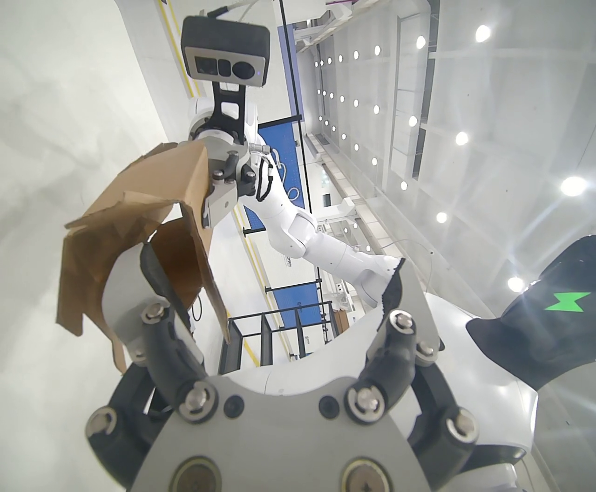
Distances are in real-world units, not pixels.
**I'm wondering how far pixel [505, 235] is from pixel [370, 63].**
Looks like 4.640 m.

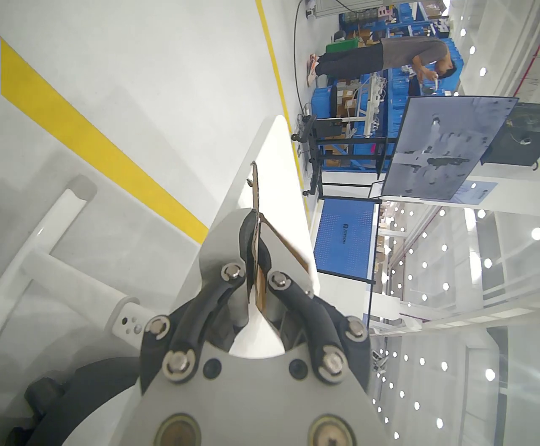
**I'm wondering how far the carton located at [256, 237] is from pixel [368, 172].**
Looks like 3.530 m.

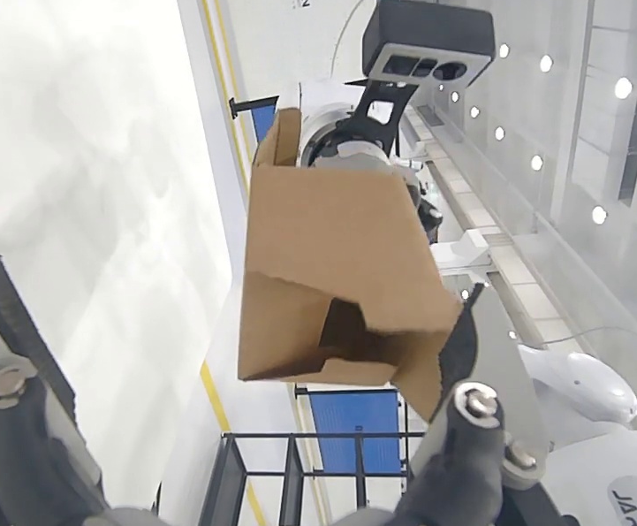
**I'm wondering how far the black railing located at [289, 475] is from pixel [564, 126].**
Looks like 5.175 m.

